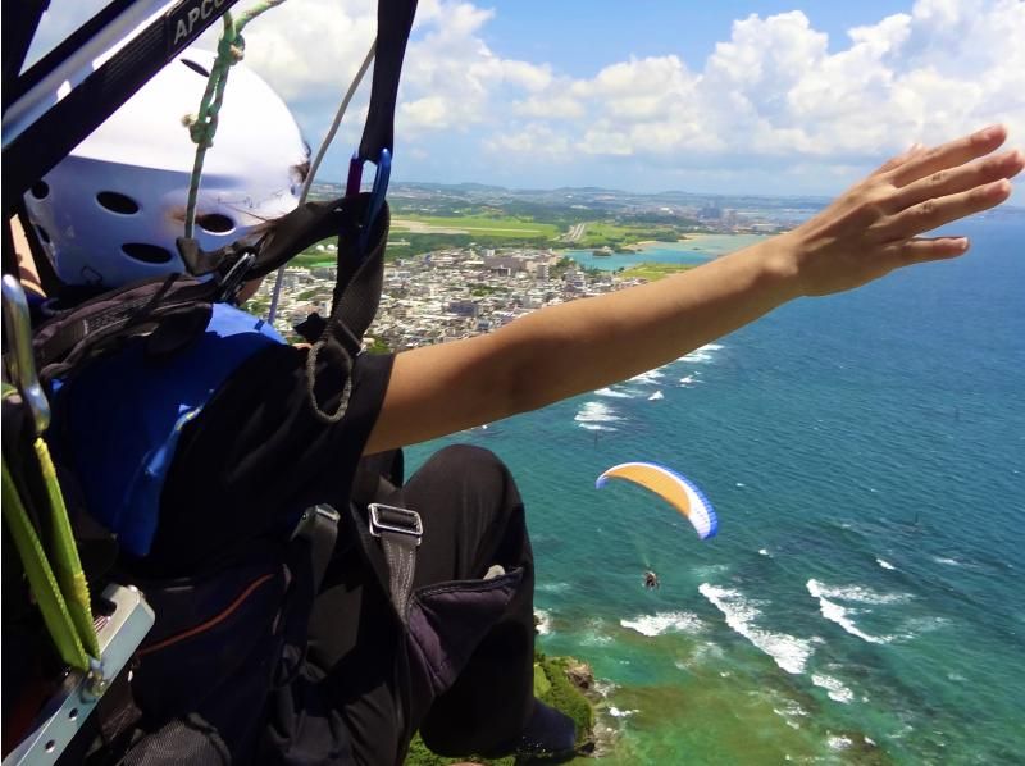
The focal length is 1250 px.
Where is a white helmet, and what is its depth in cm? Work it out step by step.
Location: (154, 177)
Edges: (44, 244), (290, 113)
Size in the image = √((290 − 44)² + (244 − 113)²) = 279 px
Real size ≈ 26.0 cm
Distance from the camera = focal length × real size ÷ size in the image = 1250 × 26.0 ÷ 279 = 116.5 cm
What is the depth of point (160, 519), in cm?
105.7
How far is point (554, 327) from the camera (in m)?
1.110
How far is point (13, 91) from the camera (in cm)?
92.4
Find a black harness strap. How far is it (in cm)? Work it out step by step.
Location: (195, 297)
Edges: (33, 343), (385, 244)
Size in the image = √((385 − 33)² + (343 − 244)²) = 366 px
Real size ≈ 31.4 cm
Distance from the camera = focal length × real size ÷ size in the image = 1250 × 31.4 ÷ 366 = 107.2 cm
